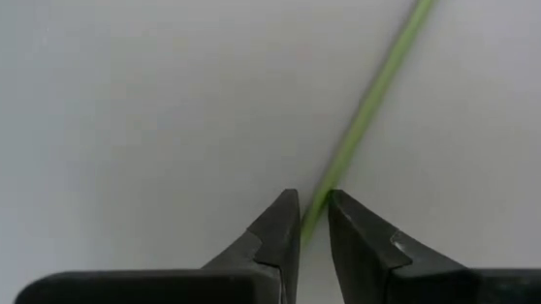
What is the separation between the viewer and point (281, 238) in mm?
70

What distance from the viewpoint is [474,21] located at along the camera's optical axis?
0.102m

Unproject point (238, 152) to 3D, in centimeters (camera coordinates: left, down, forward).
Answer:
(1.1, 0.0, 10.9)

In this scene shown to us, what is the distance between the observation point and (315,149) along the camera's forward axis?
0.350ft

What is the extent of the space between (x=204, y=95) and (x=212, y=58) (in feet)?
0.043

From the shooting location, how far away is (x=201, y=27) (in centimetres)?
11.0

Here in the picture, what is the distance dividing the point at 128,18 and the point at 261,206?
8.1 centimetres

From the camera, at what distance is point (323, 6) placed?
0.350 feet

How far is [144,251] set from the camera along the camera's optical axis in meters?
0.112

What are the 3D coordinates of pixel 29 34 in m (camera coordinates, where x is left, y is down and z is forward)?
(0.086, -0.042, 0.115)

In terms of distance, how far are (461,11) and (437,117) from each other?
3.7 centimetres

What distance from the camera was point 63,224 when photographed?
115 mm

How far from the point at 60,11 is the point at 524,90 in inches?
6.44

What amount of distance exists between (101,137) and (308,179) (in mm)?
75

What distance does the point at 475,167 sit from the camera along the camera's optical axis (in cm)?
10.3

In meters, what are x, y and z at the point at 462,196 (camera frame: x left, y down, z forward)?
(-0.065, 0.015, 0.103)

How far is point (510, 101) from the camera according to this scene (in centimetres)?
10.2

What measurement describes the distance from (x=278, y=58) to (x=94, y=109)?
68 mm
